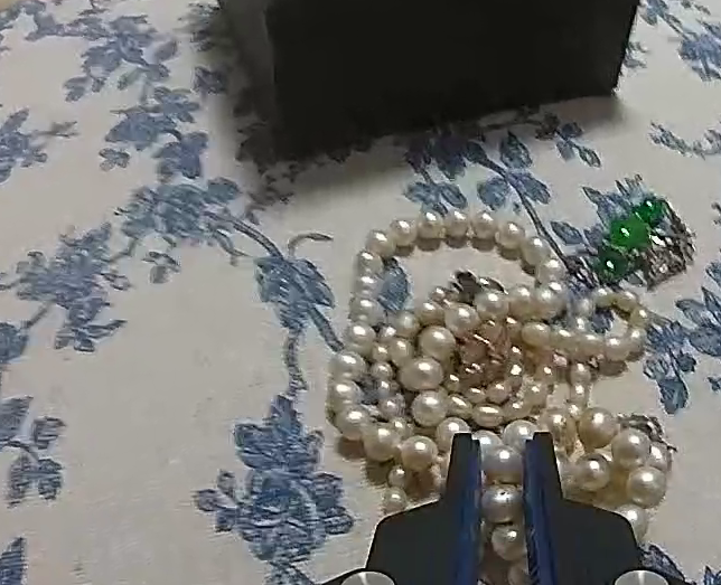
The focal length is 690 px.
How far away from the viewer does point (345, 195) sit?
0.200m

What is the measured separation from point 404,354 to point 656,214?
0.299ft

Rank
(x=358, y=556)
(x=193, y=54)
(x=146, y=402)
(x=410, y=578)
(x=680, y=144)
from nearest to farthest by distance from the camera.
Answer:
(x=410, y=578) < (x=358, y=556) < (x=146, y=402) < (x=680, y=144) < (x=193, y=54)

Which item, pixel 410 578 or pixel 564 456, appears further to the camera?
pixel 564 456

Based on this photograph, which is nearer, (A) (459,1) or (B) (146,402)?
(B) (146,402)

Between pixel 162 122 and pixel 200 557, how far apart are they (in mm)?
152

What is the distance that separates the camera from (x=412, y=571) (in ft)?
0.288

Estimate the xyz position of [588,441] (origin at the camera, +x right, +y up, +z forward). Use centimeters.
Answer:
(5.0, -3.3, 14.4)

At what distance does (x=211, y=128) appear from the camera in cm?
22.4

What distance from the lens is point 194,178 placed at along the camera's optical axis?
20.7cm

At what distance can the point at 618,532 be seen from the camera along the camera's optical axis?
8.8cm

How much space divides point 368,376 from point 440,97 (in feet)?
0.333

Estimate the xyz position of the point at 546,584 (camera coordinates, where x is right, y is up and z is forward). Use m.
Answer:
(0.023, -0.038, 0.080)

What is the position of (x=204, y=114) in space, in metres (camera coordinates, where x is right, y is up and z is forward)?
(-0.056, 0.061, 0.230)

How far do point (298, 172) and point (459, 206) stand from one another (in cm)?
5.0

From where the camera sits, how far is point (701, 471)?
0.448 ft

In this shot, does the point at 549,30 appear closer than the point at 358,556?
No

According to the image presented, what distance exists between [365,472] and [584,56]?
161mm

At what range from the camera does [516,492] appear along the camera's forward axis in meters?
0.124

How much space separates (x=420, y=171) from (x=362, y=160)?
0.019m

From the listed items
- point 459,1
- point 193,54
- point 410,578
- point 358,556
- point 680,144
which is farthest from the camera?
point 193,54

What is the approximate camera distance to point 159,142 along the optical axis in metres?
0.220

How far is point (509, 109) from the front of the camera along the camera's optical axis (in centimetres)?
22.8
